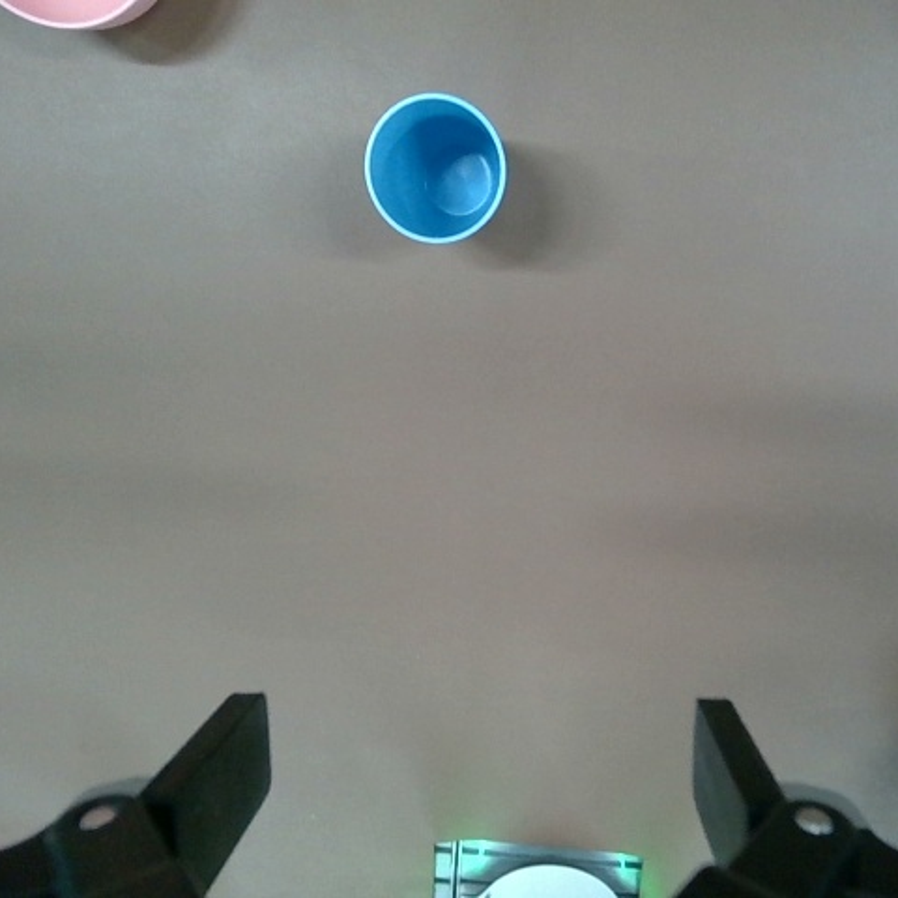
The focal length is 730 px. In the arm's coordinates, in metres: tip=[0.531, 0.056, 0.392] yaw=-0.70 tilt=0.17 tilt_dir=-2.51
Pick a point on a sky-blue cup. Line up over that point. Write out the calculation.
Sky-blue cup: at (434, 169)
Where the gripper would land: (536, 386)
Offset right in the image ~ -0.067 m
Offset up in the image ~ 0.153 m
Image right, in the arm's axes = (cos(yaw), sin(yaw)) = (cos(-0.70), sin(-0.70)) = (0.765, -0.644)
Image up, in the arm's axes = (-sin(yaw), cos(yaw)) = (0.644, 0.765)
Move = offset right * image right + offset up * image up = -0.067 * (0.765, -0.644) + 0.153 * (0.644, 0.765) = (0.047, 0.160) m
Goal = tip + move = (0.531, 0.056) + (0.047, 0.160) = (0.578, 0.216) m
Distance to move = sqrt(0.047**2 + 0.160**2) = 0.167 m
Lined up to begin with (within 0.02 m)? 0.167 >= 0.02, so no
